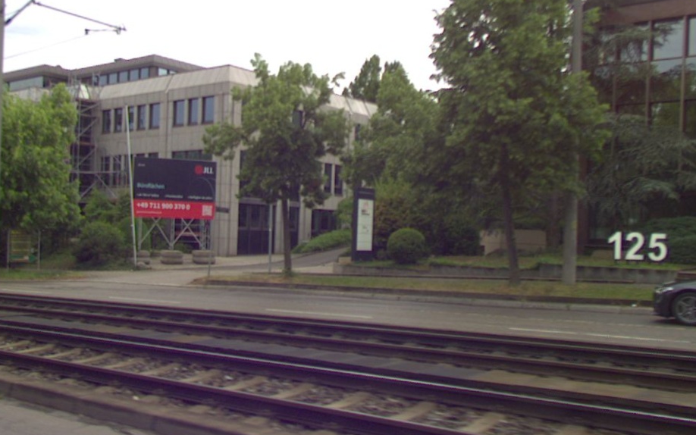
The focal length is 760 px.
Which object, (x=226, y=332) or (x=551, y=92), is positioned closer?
(x=226, y=332)

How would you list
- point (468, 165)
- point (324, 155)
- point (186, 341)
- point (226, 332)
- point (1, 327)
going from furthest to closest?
point (324, 155)
point (468, 165)
point (1, 327)
point (226, 332)
point (186, 341)

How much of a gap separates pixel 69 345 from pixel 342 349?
3.79 metres

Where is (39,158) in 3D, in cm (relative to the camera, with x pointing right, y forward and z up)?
(-1425, 3356, 265)

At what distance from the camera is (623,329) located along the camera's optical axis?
1581 cm

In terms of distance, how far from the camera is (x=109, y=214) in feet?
154

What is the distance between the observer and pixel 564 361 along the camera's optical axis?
31.8ft

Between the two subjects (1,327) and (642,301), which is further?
(642,301)

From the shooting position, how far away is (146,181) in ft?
127

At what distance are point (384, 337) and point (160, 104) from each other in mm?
40483

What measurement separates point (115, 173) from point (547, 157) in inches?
1477

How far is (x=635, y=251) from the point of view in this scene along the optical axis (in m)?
29.2

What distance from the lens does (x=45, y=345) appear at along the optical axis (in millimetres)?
10380

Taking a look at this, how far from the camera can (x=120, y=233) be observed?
41534mm

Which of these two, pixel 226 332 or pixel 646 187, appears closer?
pixel 226 332

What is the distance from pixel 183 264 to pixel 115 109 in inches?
682

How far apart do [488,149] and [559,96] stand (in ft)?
8.17

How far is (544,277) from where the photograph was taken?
2623 cm

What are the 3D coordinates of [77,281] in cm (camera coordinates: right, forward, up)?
(-1216, 3277, -279)

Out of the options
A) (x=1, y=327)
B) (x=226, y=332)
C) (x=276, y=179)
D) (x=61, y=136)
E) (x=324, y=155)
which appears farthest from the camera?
(x=61, y=136)

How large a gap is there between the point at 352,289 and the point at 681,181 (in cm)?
1262

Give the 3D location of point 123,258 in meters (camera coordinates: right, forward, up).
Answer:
(-11.53, 37.69, -2.04)

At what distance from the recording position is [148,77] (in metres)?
53.5
